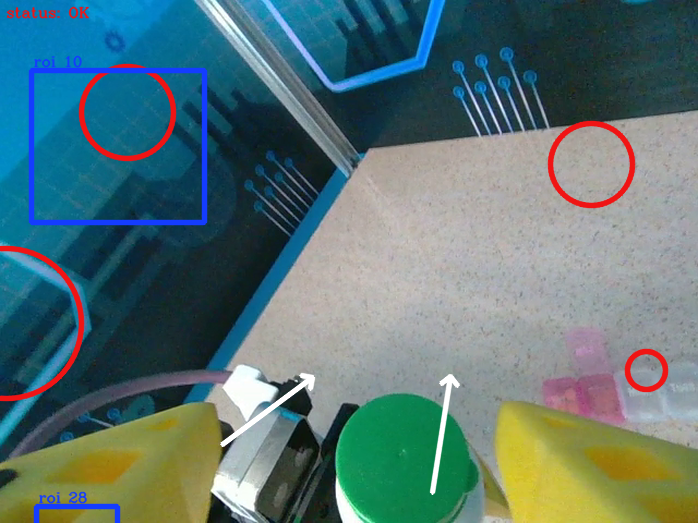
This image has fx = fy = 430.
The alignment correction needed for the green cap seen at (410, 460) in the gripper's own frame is two centimetres to the right and three centimetres down.
